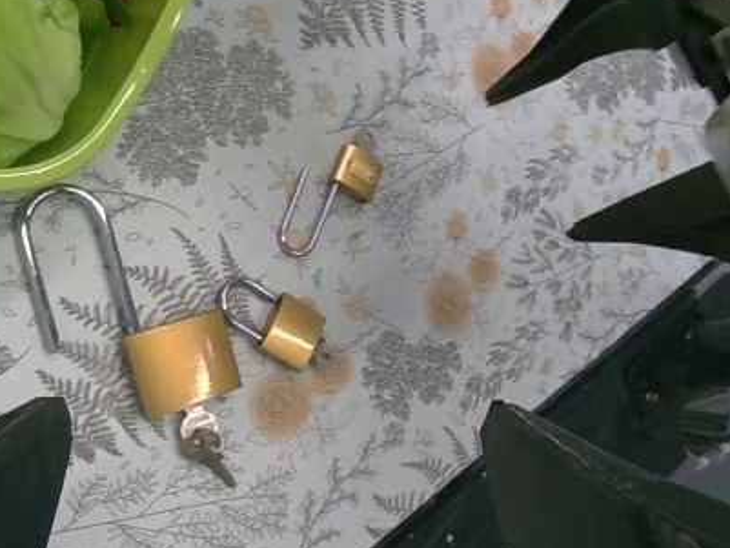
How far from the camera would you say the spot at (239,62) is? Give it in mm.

412

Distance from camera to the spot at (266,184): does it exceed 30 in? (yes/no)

No.

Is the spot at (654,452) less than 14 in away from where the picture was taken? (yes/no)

No.

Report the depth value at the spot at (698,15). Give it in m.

0.301

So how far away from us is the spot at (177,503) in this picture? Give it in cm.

36.8

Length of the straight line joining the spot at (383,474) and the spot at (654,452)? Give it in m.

0.296

